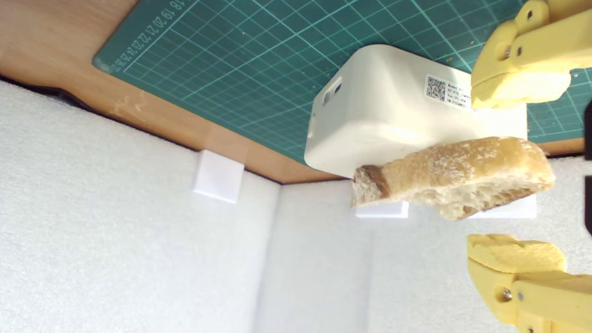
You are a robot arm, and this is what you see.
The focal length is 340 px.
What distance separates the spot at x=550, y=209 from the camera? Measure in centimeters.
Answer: 33.2
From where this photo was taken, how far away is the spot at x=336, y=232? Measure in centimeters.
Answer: 52.0
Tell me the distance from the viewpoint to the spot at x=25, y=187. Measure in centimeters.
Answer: 39.6
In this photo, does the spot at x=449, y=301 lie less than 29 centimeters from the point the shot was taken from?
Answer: no
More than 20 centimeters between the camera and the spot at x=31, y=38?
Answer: yes
